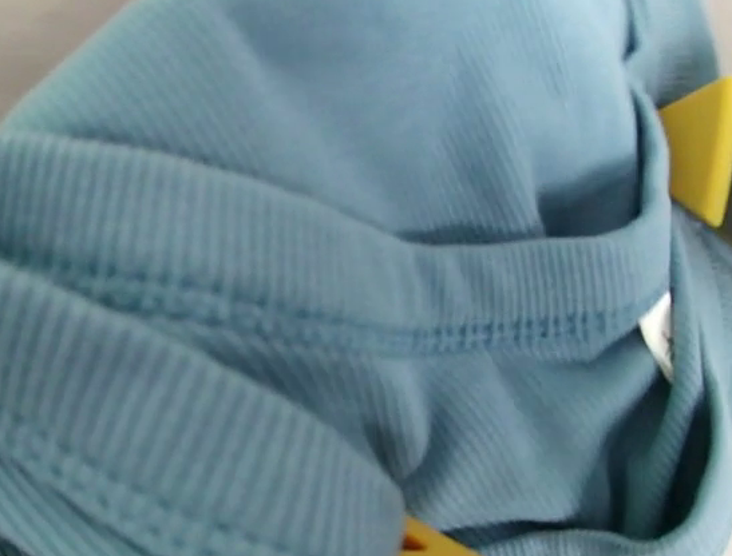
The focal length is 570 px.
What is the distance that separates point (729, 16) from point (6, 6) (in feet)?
1.04

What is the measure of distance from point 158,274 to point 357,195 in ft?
0.11

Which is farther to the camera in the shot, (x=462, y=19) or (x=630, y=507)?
(x=630, y=507)

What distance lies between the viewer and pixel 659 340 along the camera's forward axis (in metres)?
0.12

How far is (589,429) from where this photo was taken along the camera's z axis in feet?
0.35

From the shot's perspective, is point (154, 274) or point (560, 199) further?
point (560, 199)

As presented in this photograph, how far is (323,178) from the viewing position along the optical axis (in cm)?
8.1

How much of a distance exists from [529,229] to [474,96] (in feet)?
0.08

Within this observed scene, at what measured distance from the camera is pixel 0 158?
0.06 m

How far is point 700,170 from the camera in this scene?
10.8cm

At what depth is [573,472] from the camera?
0.349 feet

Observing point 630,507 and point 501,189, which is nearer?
point 501,189

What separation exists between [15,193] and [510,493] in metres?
0.10

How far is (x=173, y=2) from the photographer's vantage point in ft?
0.22

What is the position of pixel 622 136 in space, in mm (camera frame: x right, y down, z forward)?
(57, -31, 112)

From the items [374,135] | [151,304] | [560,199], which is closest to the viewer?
[151,304]

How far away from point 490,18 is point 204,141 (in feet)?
0.19

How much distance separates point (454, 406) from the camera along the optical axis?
0.298ft

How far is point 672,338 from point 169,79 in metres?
0.12

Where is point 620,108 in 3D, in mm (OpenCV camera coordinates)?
(57, -37, 110)

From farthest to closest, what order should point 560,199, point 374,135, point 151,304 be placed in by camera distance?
1. point 560,199
2. point 374,135
3. point 151,304

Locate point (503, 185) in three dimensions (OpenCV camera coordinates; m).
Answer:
(0.024, -0.016, 0.094)

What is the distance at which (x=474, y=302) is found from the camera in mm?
90
